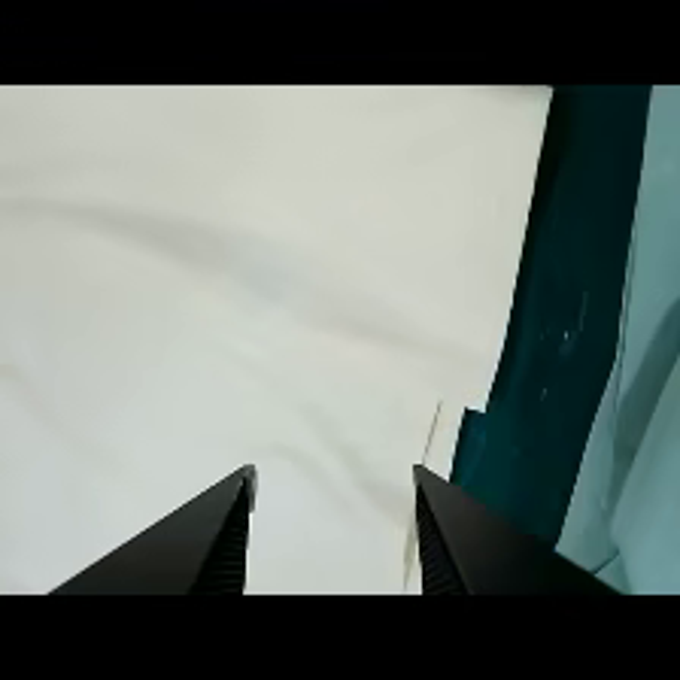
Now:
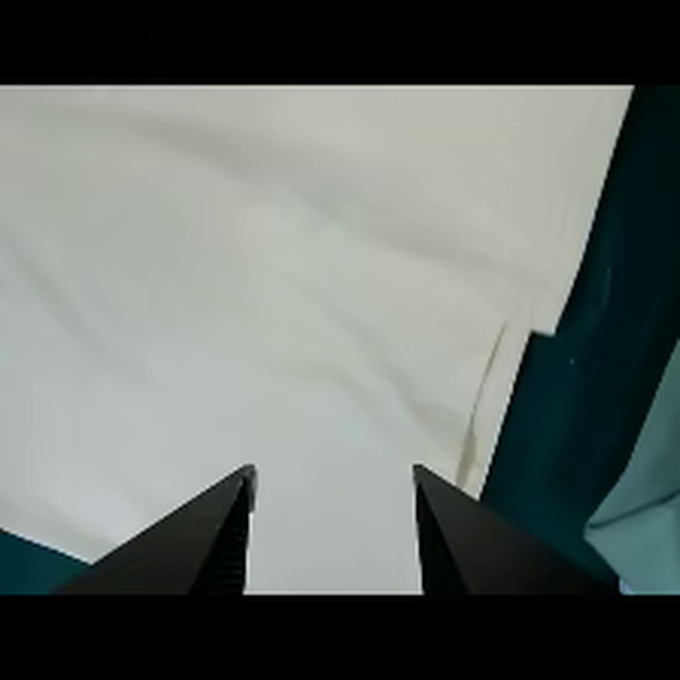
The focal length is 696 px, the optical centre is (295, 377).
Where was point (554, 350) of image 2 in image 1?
[493, 426]
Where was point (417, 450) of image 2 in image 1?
[372, 521]
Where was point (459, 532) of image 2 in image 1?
on the gripper
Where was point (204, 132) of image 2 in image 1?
[163, 228]
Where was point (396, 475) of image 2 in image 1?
[354, 544]
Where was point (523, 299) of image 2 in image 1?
[463, 379]
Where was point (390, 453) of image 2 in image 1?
[347, 524]
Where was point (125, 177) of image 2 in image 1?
[90, 270]
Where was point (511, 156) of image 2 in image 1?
[444, 250]
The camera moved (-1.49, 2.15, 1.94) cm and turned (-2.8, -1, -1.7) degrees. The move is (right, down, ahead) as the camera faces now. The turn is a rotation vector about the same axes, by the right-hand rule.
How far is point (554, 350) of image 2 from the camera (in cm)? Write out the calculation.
In image 1: (493, 426)
Lens distortion: small
Without the rotation = (493, 426) rotated by (2.8, 1, 1.7) degrees = (505, 398)
Shift in x = 505 - 554 = -49 px
Pixels from centre = 505 - 295 = 210 px
Depth = (focal length · move right - pixels from centre · move ahead) / shift = (696 · (-1.49) - 210 · 1.94) / (-49) = (-1037.04 - 407.4) / (-49) = -1444.44 / (-49) = 29.5 cm
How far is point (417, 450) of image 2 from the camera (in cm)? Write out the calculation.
In image 1: (372, 521)
Lens distortion: small
Without the rotation = (372, 521) rotated by (2.8, 1, 1.7) degrees = (380, 488)
Shift in y = 488 - 450 = 38 px
Pixels from centre = 488 - 377 = 111 px
Depth = (focal length · move down - pixels from centre · move ahead) / shift = (696 · 2.15 - 111 · 1.94) / 38 = (1496.4 - 215.34) / 38 = 1281.06 / 38 = 33.7 cm
